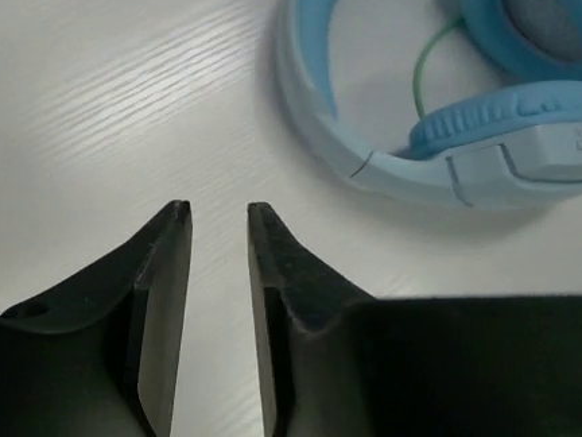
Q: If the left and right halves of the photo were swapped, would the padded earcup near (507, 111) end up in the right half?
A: No
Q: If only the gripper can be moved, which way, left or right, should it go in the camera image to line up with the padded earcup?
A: Right
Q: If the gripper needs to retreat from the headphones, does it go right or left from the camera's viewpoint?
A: Left
